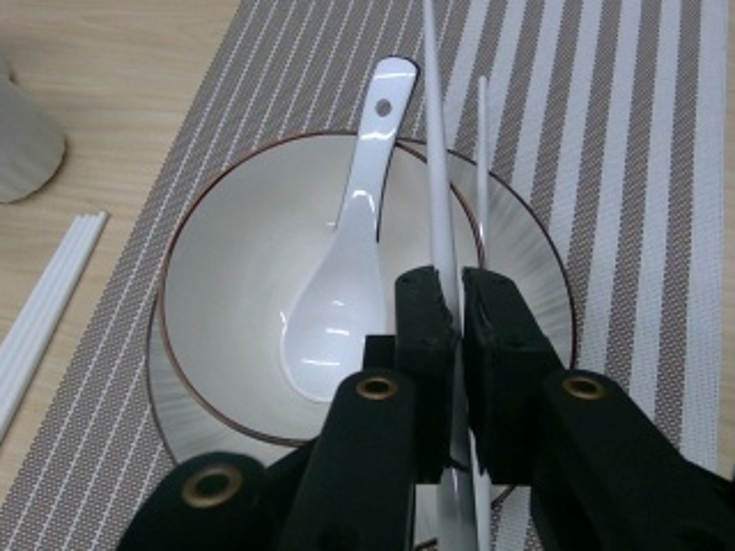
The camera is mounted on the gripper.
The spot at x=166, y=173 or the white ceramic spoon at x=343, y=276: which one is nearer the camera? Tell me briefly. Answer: That would be the white ceramic spoon at x=343, y=276.
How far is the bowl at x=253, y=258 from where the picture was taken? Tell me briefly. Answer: About 22.0cm.
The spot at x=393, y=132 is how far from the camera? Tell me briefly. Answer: 18.4cm.
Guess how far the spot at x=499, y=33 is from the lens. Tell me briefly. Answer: Approximately 29.3cm.
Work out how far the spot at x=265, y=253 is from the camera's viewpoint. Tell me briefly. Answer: It's 22.5cm away.
